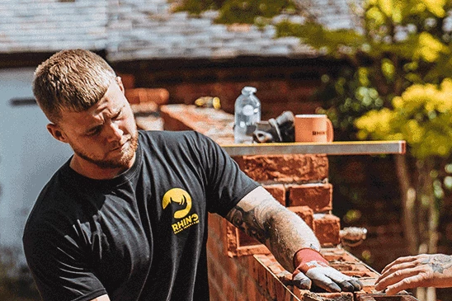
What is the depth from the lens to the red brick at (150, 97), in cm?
918.0
